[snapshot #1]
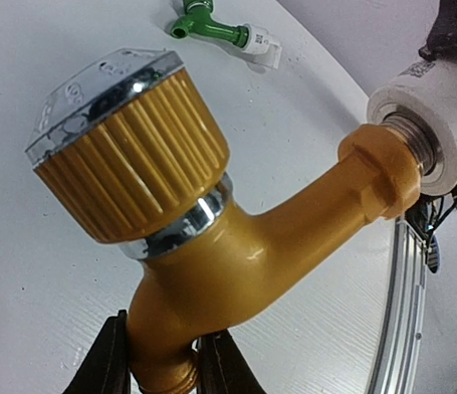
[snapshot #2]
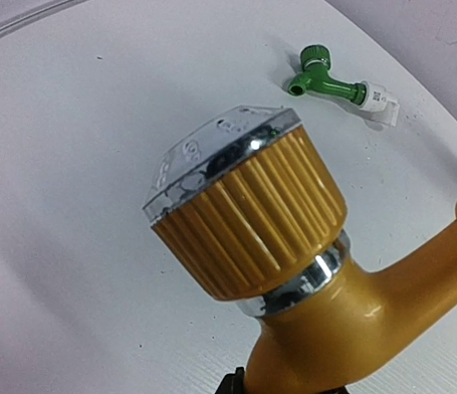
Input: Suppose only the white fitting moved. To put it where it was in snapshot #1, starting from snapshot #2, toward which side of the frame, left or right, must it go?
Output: Left.
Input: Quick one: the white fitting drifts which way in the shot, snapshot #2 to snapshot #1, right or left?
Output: Left.
